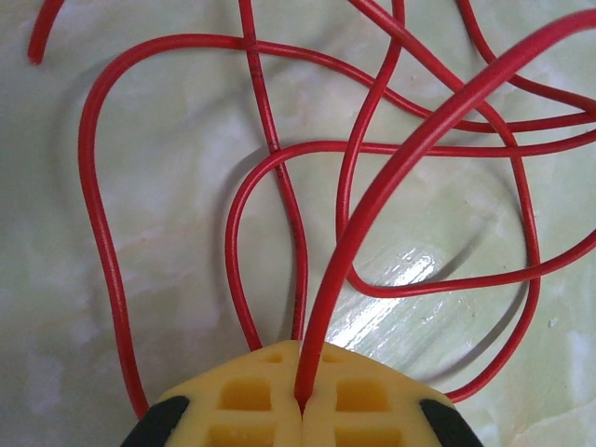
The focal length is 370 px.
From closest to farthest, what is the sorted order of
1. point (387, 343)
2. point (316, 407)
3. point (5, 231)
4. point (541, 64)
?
1. point (316, 407)
2. point (5, 231)
3. point (387, 343)
4. point (541, 64)

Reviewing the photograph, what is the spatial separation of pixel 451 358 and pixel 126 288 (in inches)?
3.91

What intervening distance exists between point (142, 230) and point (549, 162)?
0.14 meters

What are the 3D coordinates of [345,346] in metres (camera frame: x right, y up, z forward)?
(0.014, -0.036, 0.107)

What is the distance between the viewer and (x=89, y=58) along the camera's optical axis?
0.10 m

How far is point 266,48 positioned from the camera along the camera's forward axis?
4.19 inches

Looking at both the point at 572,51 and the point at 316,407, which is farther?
the point at 572,51

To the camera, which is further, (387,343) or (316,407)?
(387,343)

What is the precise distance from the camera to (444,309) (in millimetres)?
117

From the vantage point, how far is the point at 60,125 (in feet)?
0.30

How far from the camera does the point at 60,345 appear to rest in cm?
8.9

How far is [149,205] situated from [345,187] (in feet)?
0.18

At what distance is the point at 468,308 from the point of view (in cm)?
11.9

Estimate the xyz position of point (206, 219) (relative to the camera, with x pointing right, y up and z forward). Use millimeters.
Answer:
(-25, 1, 100)

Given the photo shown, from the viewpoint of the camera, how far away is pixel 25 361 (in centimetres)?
8.6

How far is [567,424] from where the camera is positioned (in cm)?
12.6

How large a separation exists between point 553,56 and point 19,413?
202mm

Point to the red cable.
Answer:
[391,177]
